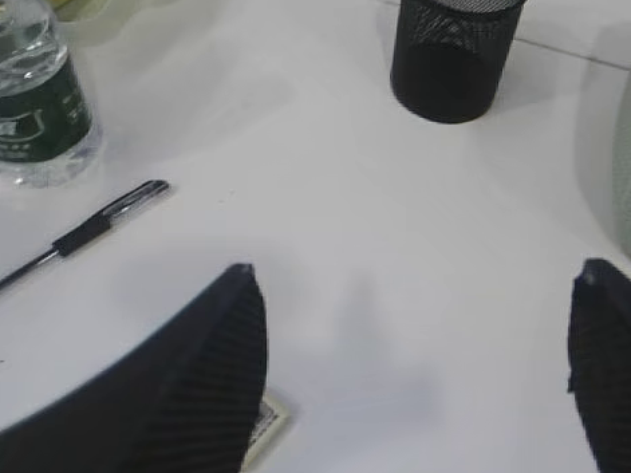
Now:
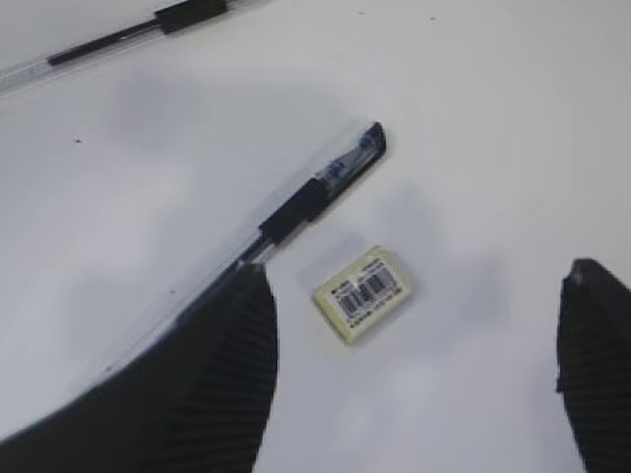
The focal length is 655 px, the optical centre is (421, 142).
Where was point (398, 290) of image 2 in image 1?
[276, 416]
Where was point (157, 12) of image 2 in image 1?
[54, 243]
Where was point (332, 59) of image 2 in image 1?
[204, 243]
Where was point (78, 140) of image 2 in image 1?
[1, 360]
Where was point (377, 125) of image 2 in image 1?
hidden
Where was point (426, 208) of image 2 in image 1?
[295, 344]
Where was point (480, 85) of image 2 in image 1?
[326, 234]
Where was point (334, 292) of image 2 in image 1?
hidden
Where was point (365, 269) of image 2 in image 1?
hidden
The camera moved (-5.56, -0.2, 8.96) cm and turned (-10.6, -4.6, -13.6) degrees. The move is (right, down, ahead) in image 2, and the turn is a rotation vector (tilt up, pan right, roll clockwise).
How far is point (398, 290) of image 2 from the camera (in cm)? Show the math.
Same point in image 1: (276, 416)
Lens distortion: small
Without the rotation = (276, 416) rotated by (10.6, 4.6, 13.6) degrees = (294, 248)
Disparity in x = 294 − 398 = -104 px
Pixels from centre = 294 − 421 = -127 px
Depth = (focal length × move right − pixels from centre × move ahead) / disparity = (655 × (-5.56) − (-127) × 8.96) / (-104) = (-3641.8 − (-1137.92)) / (-104) = -2503.88 / (-104) = 24.1 cm
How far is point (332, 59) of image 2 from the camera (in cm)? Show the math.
Same point in image 1: (204, 243)
Lens distortion: small
Without the rotation = (204, 243) rotated by (10.6, 4.6, 13.6) degrees = (259, 75)
Disparity in x = 259 − 332 = -73 px
Pixels from centre = 259 − 421 = -162 px
Depth = (focal length × move right − pixels from centre × move ahead) / disparity = (655 × (-5.56) − (-162) × 8.96) / (-73) = (-3641.8 − (-1451.52)) / (-73) = -2190.28 / (-73) = 30.0 cm
